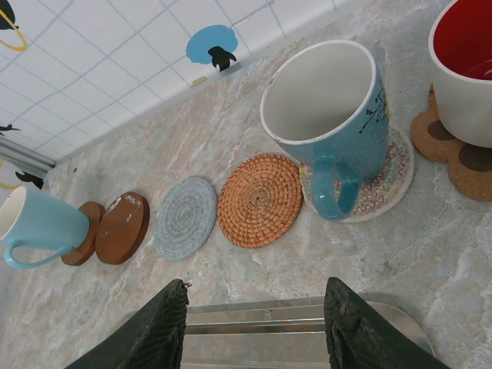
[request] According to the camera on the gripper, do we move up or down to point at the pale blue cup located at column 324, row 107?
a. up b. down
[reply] a. up
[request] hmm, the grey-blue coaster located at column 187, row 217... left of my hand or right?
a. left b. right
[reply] a. left
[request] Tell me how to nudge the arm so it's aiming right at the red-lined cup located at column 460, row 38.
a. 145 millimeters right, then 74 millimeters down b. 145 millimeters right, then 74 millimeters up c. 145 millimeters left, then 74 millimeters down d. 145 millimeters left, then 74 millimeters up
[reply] b. 145 millimeters right, then 74 millimeters up
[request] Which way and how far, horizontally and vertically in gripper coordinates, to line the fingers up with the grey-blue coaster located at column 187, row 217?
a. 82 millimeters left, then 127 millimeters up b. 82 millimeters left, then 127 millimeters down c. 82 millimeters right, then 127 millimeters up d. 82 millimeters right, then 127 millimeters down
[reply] b. 82 millimeters left, then 127 millimeters down
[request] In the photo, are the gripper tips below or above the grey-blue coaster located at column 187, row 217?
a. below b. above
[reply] a. below
